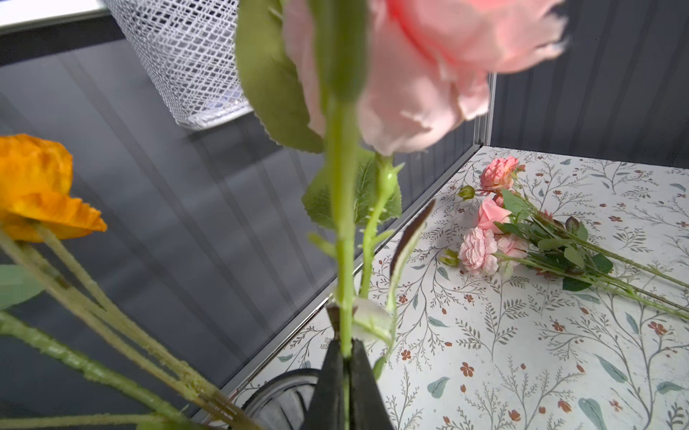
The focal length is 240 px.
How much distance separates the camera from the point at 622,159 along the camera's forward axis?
0.599m

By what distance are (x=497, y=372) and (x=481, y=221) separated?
0.211 m

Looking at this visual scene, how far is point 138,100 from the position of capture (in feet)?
0.795

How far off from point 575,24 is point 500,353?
0.687m

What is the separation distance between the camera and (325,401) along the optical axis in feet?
0.213

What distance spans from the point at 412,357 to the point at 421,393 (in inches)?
1.72

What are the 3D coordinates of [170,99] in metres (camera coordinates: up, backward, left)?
(0.091, -0.203, 0.147)

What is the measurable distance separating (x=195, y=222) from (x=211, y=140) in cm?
10.0

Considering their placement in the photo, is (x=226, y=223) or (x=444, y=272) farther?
(x=444, y=272)

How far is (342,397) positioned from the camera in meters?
0.072

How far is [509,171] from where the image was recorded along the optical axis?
0.441 m

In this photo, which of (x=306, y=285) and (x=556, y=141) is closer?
(x=306, y=285)

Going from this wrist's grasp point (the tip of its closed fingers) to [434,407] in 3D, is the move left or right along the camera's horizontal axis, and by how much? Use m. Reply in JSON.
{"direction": "right", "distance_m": 0.113}

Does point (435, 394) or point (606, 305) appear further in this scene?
point (606, 305)

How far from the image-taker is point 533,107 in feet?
2.216

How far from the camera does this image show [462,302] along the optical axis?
15.67 inches

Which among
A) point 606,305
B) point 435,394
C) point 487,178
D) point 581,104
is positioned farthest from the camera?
point 581,104

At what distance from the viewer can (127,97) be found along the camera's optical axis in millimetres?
236

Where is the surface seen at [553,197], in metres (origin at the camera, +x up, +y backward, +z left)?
(0.034, -0.522, -0.452)

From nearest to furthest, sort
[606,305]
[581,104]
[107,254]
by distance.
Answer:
1. [107,254]
2. [606,305]
3. [581,104]

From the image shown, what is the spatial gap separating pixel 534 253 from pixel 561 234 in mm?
71

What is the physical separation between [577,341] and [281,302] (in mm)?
444

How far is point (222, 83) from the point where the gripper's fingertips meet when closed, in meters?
0.198

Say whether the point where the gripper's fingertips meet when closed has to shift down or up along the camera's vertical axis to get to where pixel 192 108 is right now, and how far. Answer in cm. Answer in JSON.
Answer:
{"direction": "up", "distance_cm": 12.5}

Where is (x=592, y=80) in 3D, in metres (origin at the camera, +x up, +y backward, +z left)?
(0.295, -0.565, -0.583)

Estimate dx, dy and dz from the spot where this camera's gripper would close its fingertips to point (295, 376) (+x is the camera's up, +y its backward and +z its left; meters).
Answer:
(-0.054, -0.071, 0.034)

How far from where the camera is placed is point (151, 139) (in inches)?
10.14
